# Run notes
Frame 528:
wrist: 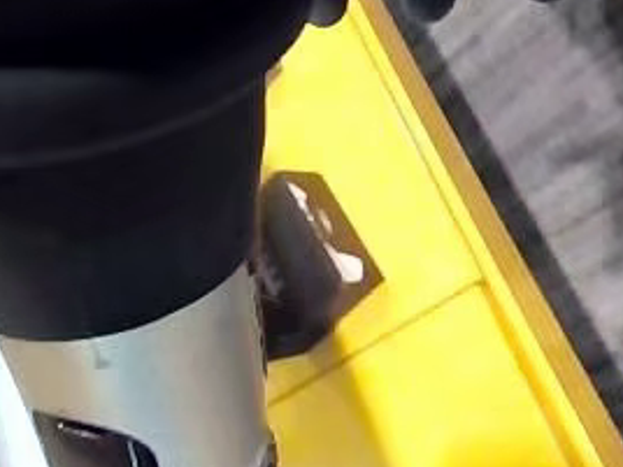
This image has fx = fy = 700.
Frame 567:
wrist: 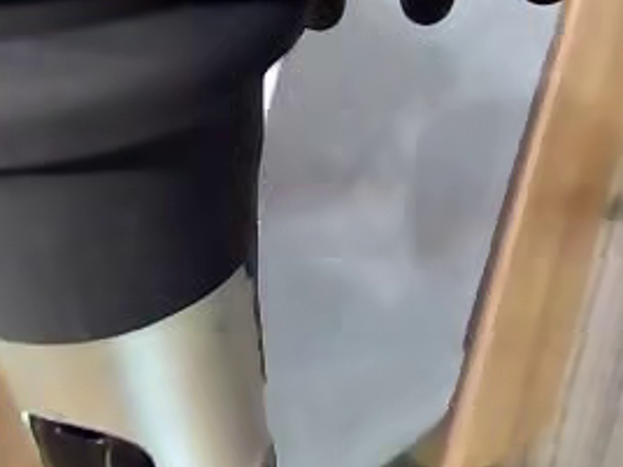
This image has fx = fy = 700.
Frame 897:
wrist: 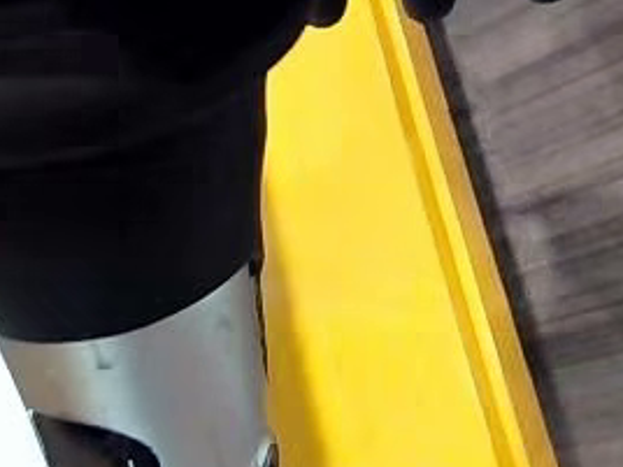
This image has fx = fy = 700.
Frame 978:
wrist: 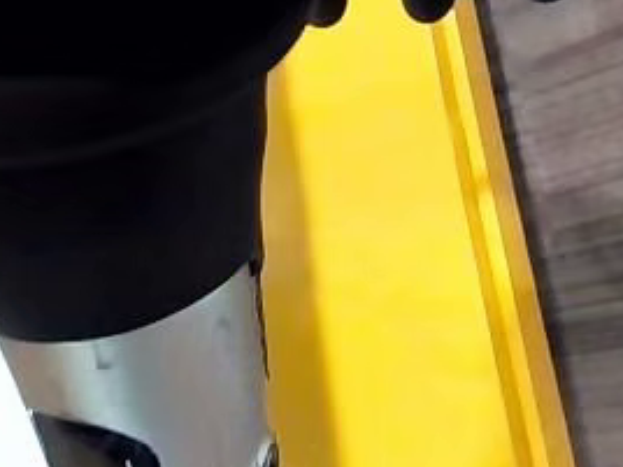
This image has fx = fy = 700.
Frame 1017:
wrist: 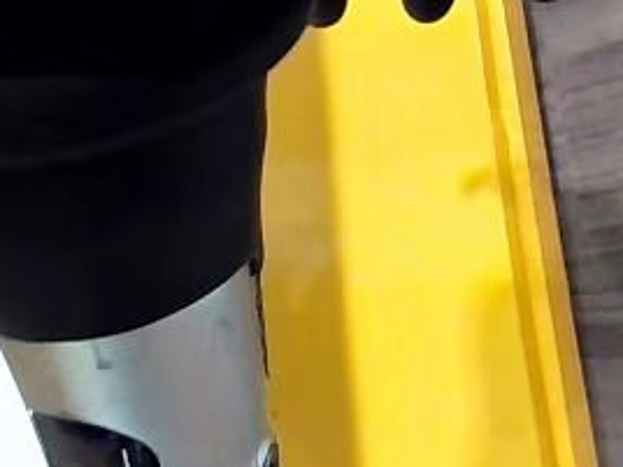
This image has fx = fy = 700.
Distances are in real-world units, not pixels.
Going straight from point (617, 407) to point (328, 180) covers 31.5 centimetres.
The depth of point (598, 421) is 60.2 centimetres.
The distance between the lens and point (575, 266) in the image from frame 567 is 60.4 centimetres.
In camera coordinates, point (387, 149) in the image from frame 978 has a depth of 49.3 centimetres.
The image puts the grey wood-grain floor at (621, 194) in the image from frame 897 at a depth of 59.5 centimetres.
